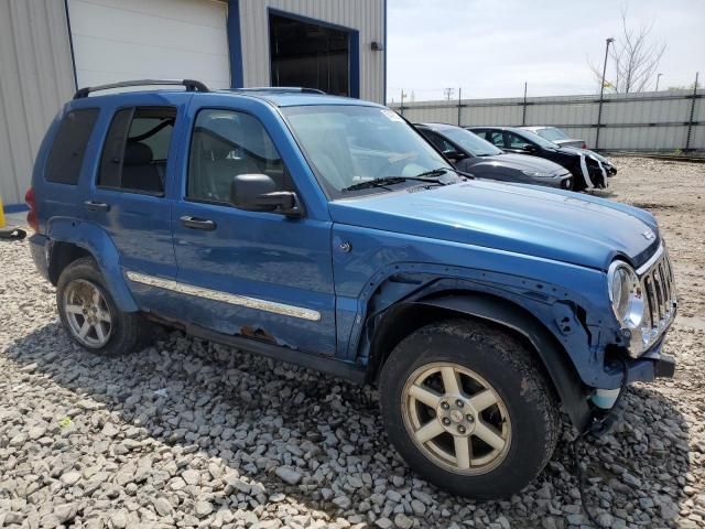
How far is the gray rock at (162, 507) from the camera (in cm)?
263.5
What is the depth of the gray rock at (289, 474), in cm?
286.1
